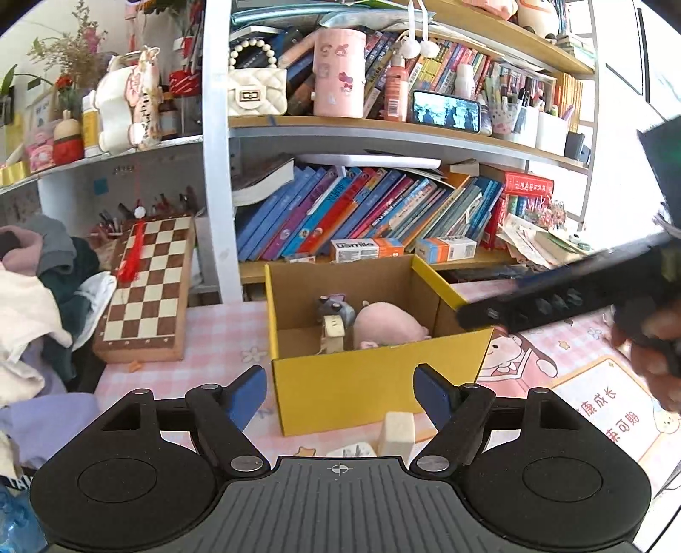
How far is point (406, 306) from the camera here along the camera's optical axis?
0.538 meters

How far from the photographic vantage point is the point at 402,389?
32.8 cm

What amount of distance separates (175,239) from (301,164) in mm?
295

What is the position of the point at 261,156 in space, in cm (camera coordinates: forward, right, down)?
(72.1, -19.8, -34.1)

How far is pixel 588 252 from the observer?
0.568 m

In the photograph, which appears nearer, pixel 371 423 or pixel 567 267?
pixel 567 267

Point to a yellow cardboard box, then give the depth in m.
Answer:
(362,383), 0.308 m

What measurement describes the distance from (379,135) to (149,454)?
0.683 m

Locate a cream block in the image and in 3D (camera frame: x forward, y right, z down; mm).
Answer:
(396, 432), at (281, 52, 133)

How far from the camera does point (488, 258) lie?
2.369 feet

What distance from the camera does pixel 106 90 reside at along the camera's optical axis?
0.949 ft

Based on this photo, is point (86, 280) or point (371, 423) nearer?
point (371, 423)

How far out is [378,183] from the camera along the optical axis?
2.070 ft

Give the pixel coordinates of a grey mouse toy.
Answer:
(334, 309)

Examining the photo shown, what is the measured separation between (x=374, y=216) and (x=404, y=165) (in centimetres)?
16.2

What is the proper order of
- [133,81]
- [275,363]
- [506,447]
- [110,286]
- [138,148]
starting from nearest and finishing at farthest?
[506,447] < [275,363] < [133,81] < [138,148] < [110,286]

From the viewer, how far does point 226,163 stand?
0.460m

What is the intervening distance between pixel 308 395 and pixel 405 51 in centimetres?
53.2

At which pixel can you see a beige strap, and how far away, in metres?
(334,336), 0.365 metres

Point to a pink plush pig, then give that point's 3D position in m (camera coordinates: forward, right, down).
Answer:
(387, 323), at (0.417, 0.061, 0.040)

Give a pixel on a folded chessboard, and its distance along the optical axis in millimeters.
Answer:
(149, 289), 437 millimeters

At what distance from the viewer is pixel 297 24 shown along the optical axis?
15.88 inches

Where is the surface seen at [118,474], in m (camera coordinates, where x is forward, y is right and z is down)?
(0.047, -0.048, 0.039)
